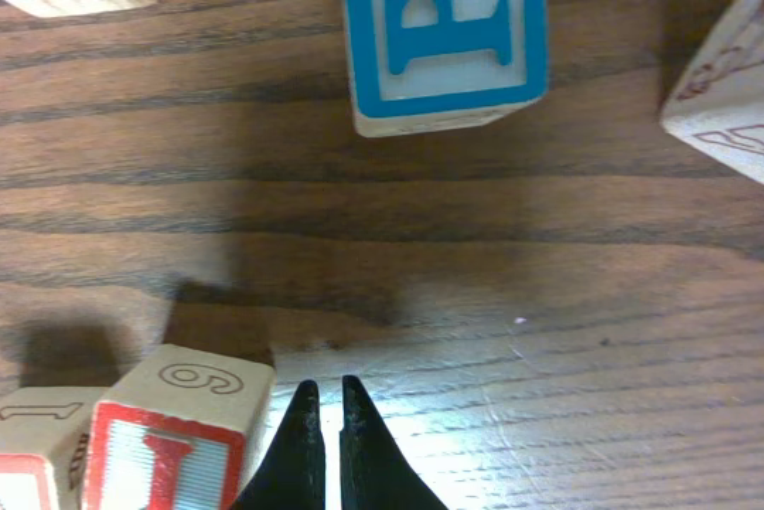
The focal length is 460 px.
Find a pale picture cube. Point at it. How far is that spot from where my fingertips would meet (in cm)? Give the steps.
Where the fingertips would meet: at (317, 421), depth ≈ 9.5 cm
Pale picture cube: at (178, 415), depth ≈ 8.5 cm
Ahead = object depth − fingertip depth = 8.5 − 9.5 = -1.0 cm
Right of the fingertips ≈ -2.6 cm
Down from the fingertips ≈ -0.5 cm
Distance = √(ahead² + right² + down²) = √((-1.0)² + (-2.6)² + (-0.5)²) = 2.8 cm
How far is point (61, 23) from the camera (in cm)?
10.4
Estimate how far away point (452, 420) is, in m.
0.11
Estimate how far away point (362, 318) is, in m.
0.11
